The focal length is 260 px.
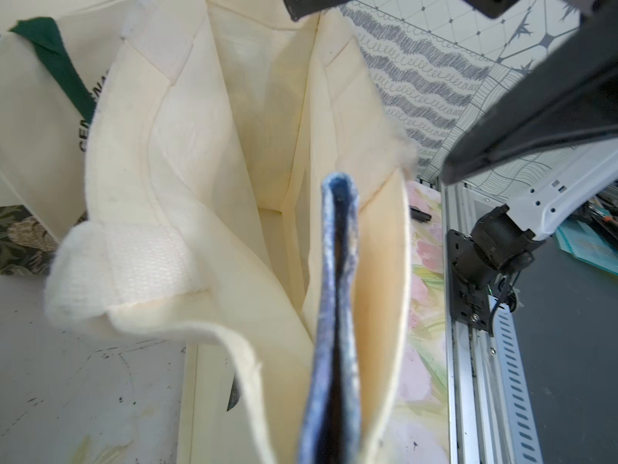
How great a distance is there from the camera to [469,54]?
49.9cm

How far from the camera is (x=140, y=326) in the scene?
0.261ft

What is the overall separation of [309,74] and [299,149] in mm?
82

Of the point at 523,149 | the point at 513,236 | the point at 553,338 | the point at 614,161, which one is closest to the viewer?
the point at 523,149

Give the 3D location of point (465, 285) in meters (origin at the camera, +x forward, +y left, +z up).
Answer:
(0.454, -0.285, -0.090)

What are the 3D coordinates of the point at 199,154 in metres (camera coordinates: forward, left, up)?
(0.203, 0.081, 0.055)

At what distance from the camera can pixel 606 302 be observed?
0.52 metres

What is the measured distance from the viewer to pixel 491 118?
0.202 feet

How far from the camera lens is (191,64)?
0.19m

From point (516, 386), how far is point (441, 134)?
51.1cm

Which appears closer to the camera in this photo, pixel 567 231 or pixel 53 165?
pixel 53 165

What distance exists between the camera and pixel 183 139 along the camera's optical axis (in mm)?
184

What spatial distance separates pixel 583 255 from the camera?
59.0cm

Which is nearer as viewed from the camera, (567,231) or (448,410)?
(448,410)

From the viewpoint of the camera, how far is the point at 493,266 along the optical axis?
1.352 ft

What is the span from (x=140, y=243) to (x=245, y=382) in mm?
66

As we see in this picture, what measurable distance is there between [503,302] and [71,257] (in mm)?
586

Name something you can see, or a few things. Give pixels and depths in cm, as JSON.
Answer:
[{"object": "ribbed white fastener strip", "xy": [143, 265], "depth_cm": 9.5}]
